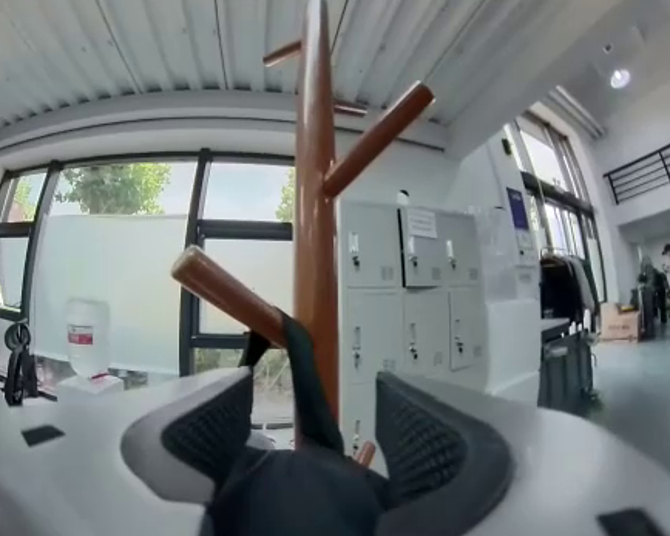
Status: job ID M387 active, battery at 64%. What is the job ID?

M387

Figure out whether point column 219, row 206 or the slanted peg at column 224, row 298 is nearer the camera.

The nearer one is the slanted peg at column 224, row 298.

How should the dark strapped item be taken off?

Hold the fabric gently and lift the strap up along the peg until it slips off the end, without tugging on the stand.

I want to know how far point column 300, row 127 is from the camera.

It's about 0.6 feet away.

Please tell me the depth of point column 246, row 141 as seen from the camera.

Looks like 5.4 feet.

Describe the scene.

A brown wooden coat stand with angled pegs rises in front of the gripper, with a dark strap looped over one peg and a dark fabric item between the jaws. Behind it are pale lockers, large dark-framed windows and a big water bottle. On the right, dark clothes hang near tall windows in an open room.

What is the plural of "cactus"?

Cacti or cactuses

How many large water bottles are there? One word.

One

